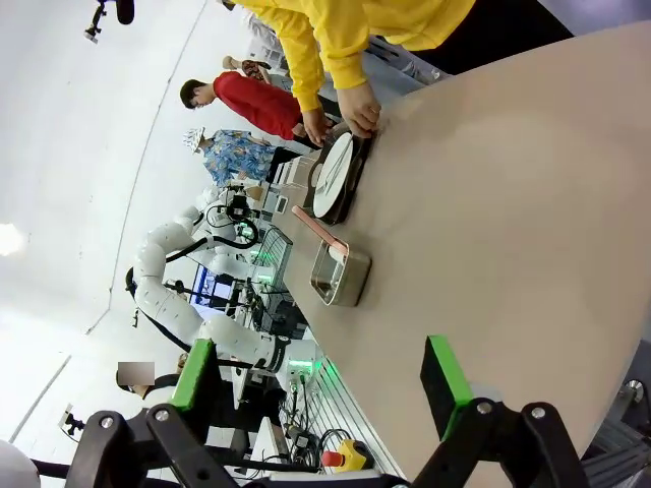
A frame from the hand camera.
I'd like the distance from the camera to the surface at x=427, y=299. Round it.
51 cm
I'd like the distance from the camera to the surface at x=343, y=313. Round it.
76 cm
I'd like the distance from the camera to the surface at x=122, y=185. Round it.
425 cm
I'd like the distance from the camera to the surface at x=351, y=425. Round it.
87 cm
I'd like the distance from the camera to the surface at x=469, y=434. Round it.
8 cm
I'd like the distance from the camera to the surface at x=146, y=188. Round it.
443 cm
